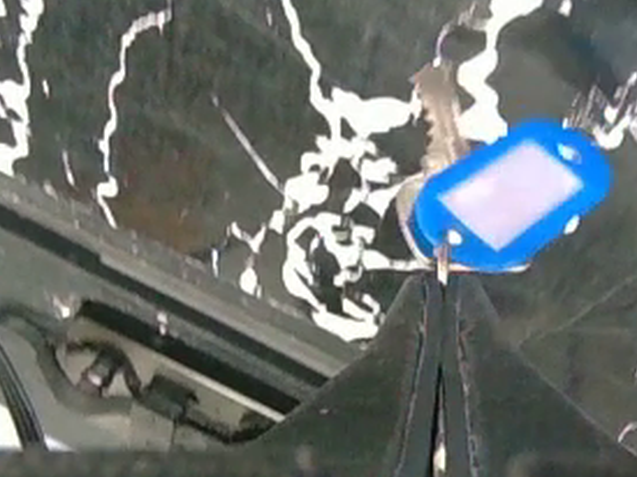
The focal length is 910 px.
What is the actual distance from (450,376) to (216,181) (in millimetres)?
166

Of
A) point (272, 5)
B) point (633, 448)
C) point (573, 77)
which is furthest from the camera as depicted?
point (633, 448)

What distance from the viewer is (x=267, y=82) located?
0.223 m

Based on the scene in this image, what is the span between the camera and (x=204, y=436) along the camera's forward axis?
0.350m

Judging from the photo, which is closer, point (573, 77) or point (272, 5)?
point (573, 77)

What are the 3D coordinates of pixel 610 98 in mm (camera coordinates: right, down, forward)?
(62, -30, 185)

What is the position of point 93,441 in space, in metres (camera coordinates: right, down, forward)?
(-0.091, 0.083, 0.399)

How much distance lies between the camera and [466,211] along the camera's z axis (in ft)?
0.482

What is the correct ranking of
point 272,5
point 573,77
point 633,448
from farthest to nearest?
point 633,448
point 272,5
point 573,77

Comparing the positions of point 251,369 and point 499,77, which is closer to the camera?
point 499,77

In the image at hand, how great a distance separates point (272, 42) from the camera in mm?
214

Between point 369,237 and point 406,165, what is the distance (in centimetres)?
3.1

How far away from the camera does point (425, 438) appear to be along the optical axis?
0.083 m

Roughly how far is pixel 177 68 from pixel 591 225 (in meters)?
0.110

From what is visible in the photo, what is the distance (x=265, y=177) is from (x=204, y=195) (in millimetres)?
24

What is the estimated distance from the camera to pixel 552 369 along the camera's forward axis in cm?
25.3

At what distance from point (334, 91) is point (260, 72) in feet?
0.064

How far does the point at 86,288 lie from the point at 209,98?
11.9 cm

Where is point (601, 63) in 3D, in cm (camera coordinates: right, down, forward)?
(5.8, -3.6, 18.0)

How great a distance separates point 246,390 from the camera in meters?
0.325

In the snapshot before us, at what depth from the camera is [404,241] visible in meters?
0.243

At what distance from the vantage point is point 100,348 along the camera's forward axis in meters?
0.342

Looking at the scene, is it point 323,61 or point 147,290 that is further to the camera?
point 147,290
